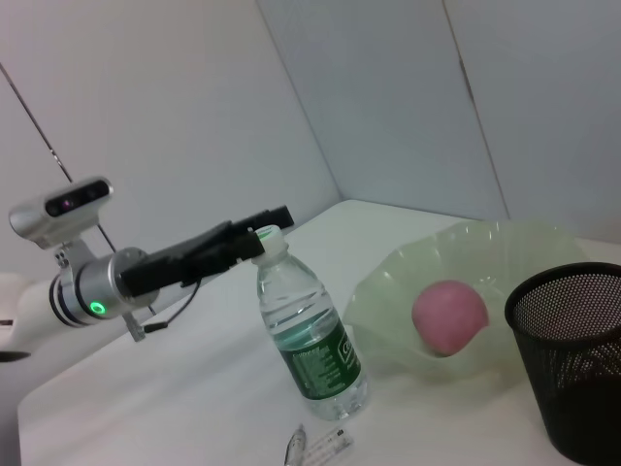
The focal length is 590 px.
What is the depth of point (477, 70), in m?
0.61
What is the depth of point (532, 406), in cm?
44.0
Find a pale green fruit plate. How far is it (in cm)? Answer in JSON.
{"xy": [388, 291], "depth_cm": 60.0}
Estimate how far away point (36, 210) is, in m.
0.48
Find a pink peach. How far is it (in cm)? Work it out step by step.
Pixel: (448, 316)
Edges: (422, 338), (474, 290)
Span in the image = sqrt((474 - 422)^2 + (338 - 290)^2) = 71 px
Actual span: about 6.2 cm
Depth = focal length * actual span / span in the image = 590 * 6.2 / 71 = 51.5 cm
